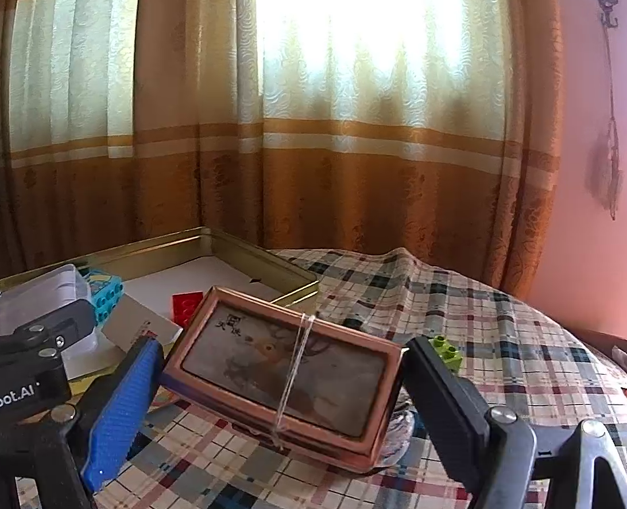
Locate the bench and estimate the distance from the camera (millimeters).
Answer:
(478, 310), 362 millimeters

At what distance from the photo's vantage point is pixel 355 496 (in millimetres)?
170

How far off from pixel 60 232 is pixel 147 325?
113.8 cm

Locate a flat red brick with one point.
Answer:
(188,307)

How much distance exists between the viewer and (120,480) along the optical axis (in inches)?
6.24

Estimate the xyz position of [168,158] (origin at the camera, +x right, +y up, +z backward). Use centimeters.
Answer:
(-33.4, 22.5, -75.0)

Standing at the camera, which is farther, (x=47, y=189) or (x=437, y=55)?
(x=47, y=189)

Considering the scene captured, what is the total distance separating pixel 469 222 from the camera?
680 mm

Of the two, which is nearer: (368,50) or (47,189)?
(368,50)

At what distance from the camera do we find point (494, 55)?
1.754ft

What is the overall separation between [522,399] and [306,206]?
621 millimetres

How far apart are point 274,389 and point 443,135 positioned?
2.305 feet

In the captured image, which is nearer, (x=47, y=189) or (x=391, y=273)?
(x=391, y=273)

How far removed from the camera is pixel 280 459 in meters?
0.196

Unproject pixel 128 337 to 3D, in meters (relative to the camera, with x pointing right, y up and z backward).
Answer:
(-0.141, -0.065, -0.240)

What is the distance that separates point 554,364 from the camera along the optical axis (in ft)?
0.854

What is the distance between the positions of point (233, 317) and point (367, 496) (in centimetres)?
14.5

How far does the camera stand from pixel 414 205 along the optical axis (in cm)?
67.6

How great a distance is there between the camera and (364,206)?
29.00 inches
